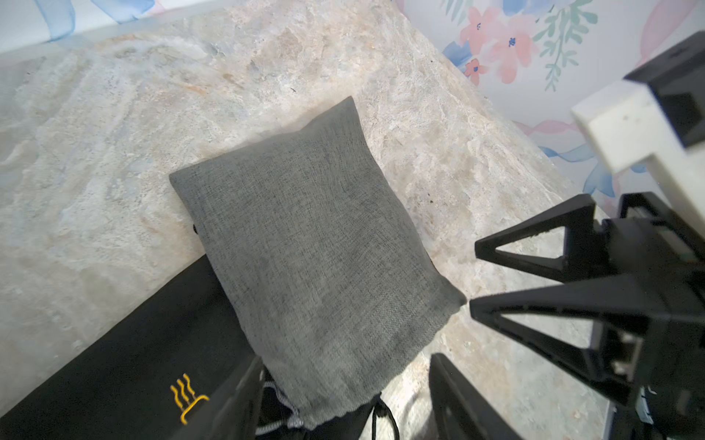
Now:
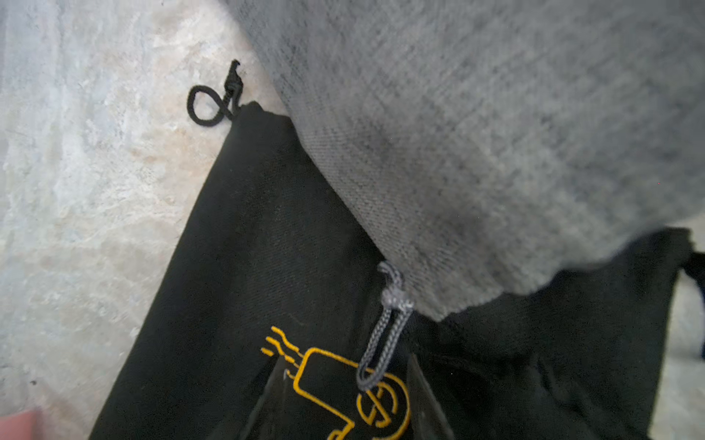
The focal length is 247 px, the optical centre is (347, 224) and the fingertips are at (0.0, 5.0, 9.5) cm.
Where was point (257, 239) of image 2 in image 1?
[201, 317]
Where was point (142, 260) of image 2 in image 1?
[111, 294]
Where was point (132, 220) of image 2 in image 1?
[118, 263]
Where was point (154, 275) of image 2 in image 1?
[115, 308]
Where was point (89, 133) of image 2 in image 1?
[114, 188]
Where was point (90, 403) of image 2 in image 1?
[7, 388]
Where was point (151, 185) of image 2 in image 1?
[144, 247]
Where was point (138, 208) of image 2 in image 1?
[127, 258]
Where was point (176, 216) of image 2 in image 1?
[152, 276]
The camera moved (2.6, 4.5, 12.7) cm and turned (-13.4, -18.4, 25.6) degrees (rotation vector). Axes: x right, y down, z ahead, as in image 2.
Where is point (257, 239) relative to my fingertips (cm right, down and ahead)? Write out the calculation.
Match in image 1: (201, 317)
Lens distortion: small
Without the rotation = (201, 317) rotated by (13.4, 18.4, -25.6) degrees = (330, 280)
Shift in x = 330 - 257 = 73 px
Pixels from centre = 330 - 347 = -17 px
Depth = (focal length * move right - pixels from centre * move ahead) / shift = (247 * 2.6 - (-17) * 12.7) / 73 = (642.2 - (-215.9)) / 73 = 858.1 / 73 = 11.8 cm
Right of the camera = (x - centre x) * depth / focal length = (257 - 347) * 11.8 / 247 = -4.3 cm
Down from the camera = (y - centre y) * depth / focal length = (239 - 224) * 11.8 / 247 = 0.7 cm
Offset = (right, down, depth) - fingertips = (-4.3, 0.7, 11.8) - (0.0, 5.0, 9.5) = (-4.3, -4.3, 2.3) cm
Between the fingers? no
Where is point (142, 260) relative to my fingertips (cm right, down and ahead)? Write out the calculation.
Match in image 1: (111, 294)
Lens distortion: small
Without the rotation = (111, 294) rotated by (13.4, 18.4, -25.6) degrees = (265, 286)
Shift in x = 265 - 142 = 123 px
Pixels from centre = 265 - 347 = -82 px
Depth = (focal length * move right - pixels from centre * move ahead) / shift = (247 * 2.6 - (-82) * 12.7) / 123 = (642.2 - (-1041.4)) / 123 = 1683.6 / 123 = 13.7 cm
Right of the camera = (x - centre x) * depth / focal length = (142 - 347) * 13.7 / 247 = -11.4 cm
Down from the camera = (y - centre y) * depth / focal length = (260 - 224) * 13.7 / 247 = 2.0 cm
Offset = (right, down, depth) - fingertips = (-11.4, 2.0, 13.7) - (0.0, 5.0, 9.5) = (-11.4, -3.0, 4.2) cm
Between the fingers? no
